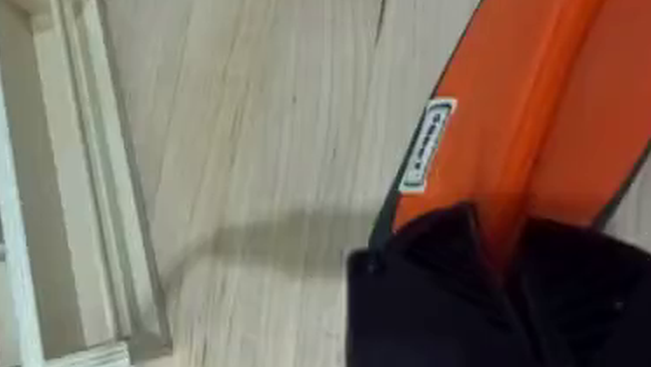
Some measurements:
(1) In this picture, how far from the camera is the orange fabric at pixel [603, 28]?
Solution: 8.2 in
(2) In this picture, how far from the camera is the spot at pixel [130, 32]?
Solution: 12.4 in
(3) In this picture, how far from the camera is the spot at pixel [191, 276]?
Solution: 11.4 in
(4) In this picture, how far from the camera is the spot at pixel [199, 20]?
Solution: 12.2 in
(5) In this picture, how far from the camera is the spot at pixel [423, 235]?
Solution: 6.2 in
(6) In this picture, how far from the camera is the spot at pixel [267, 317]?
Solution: 11.0 in
